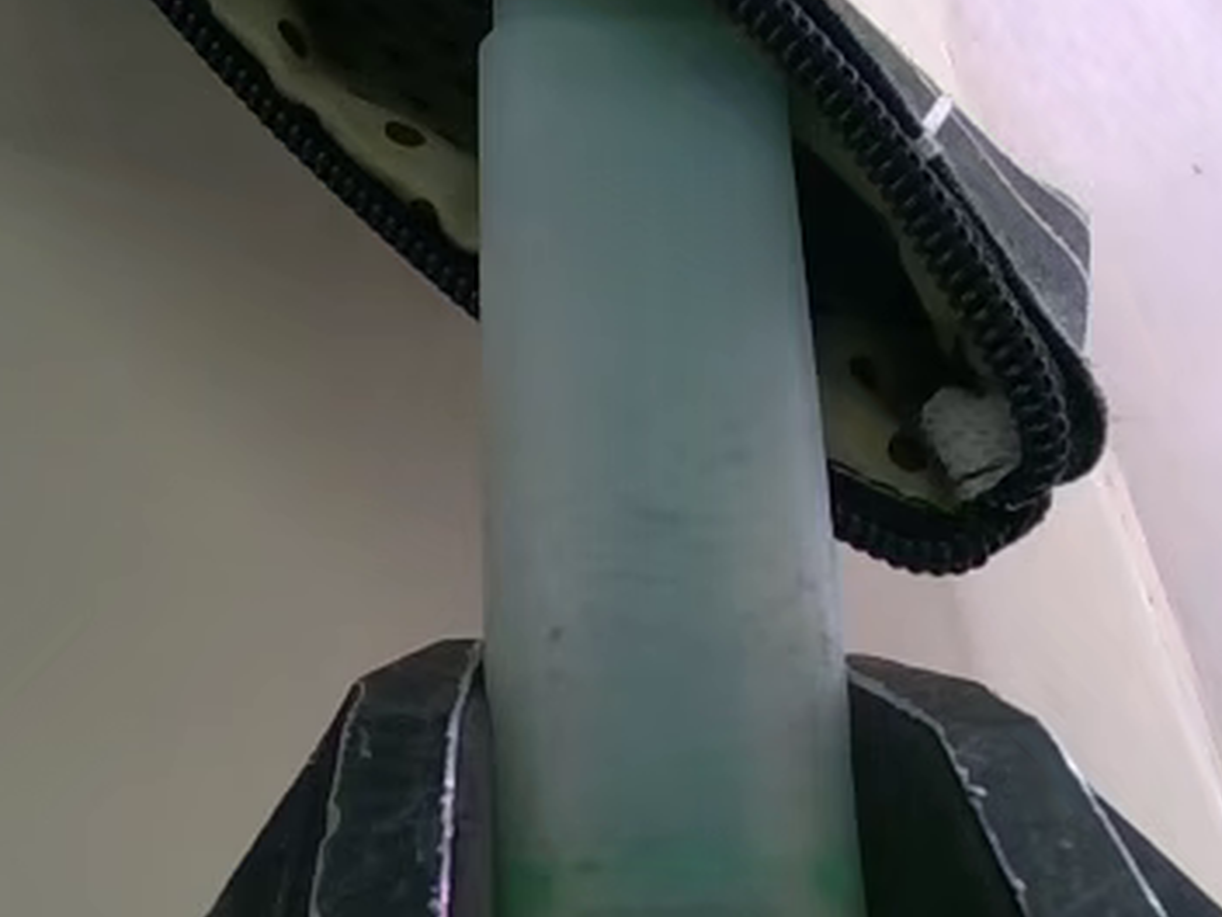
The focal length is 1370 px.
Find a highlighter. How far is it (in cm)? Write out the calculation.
Position in the image: (657, 474)
Opposite edges: (487, 679), (845, 670)
Size in pixels = √((845 − 487)² + (679 − 670)²) = 358 px
Real size ≈ 2.3 cm
Distance from the camera = focal length × real size ÷ size in pixels = 1370 × 2.3 ÷ 358 = 8.8 cm
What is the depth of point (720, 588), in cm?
8.7
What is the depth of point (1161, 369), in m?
0.235
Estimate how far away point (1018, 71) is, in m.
0.260
